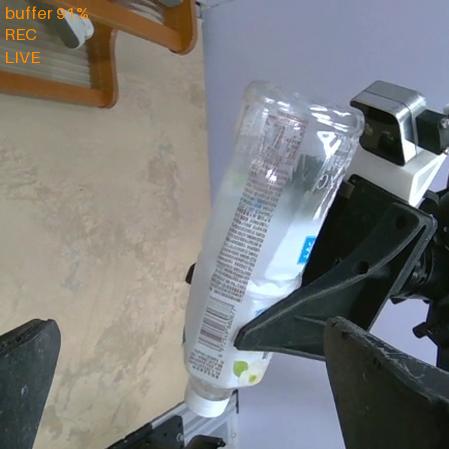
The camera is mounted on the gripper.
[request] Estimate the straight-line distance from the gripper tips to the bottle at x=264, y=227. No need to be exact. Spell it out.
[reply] nine centimetres
